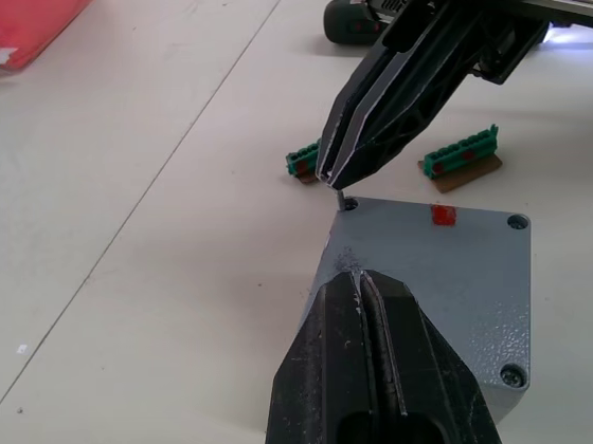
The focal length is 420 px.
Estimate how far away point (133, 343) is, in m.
0.221
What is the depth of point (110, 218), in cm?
28.0
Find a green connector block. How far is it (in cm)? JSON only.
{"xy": [480, 145], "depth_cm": 25.0}
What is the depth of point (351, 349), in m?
0.066
